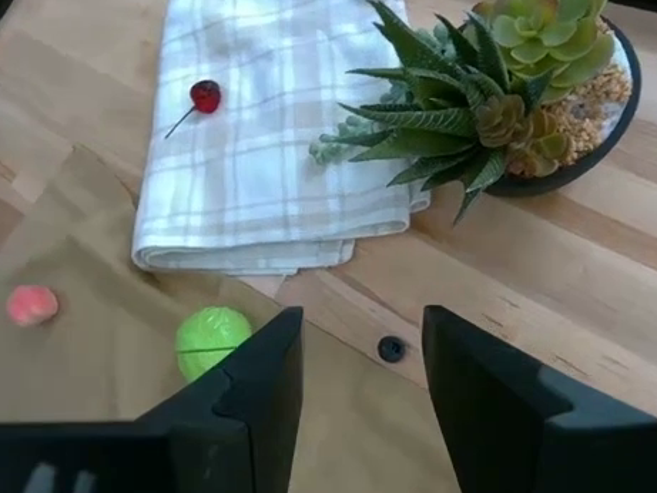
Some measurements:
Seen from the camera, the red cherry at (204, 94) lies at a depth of 0.335 m.
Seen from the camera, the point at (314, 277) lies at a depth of 0.304 m.
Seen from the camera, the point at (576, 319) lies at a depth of 0.248 m.
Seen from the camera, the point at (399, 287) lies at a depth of 0.284 m.
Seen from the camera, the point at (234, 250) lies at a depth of 0.312 m.
